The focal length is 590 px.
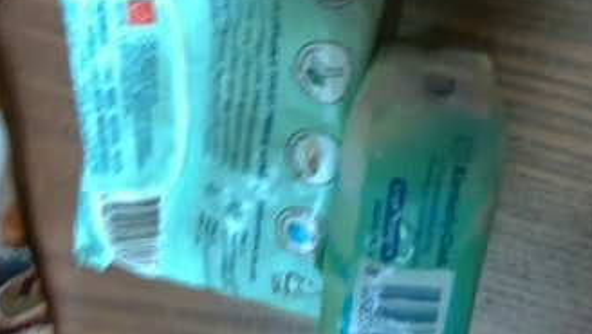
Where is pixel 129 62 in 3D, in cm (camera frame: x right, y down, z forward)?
(-3.5, -2.2, 12.8)

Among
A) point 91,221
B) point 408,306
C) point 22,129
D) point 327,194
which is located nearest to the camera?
point 408,306

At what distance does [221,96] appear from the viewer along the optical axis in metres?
0.126

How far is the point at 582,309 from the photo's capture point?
0.143 meters

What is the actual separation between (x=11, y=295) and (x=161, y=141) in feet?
0.290

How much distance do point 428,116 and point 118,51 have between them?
7.1 centimetres

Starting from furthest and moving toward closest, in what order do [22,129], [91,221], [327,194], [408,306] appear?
[22,129]
[91,221]
[327,194]
[408,306]

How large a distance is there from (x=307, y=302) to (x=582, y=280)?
0.228ft

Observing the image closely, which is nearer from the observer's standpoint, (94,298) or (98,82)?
(98,82)

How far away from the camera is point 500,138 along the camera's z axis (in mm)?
87

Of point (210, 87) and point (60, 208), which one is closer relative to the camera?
point (210, 87)

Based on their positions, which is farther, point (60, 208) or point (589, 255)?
point (60, 208)

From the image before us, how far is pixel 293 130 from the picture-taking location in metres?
0.122

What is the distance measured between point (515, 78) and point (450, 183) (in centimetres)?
5.5

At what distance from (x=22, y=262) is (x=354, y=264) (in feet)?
0.440

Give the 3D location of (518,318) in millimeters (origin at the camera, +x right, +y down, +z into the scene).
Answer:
(60, 40, 150)

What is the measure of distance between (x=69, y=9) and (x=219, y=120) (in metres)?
0.036

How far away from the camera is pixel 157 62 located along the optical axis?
0.130 m

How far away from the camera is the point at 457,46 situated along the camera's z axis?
131 mm

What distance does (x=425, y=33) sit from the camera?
0.133 m

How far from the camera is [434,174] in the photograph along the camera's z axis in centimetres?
8.7

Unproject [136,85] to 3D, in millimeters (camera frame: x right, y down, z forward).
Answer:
(-34, -18, 131)

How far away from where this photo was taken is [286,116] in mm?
121
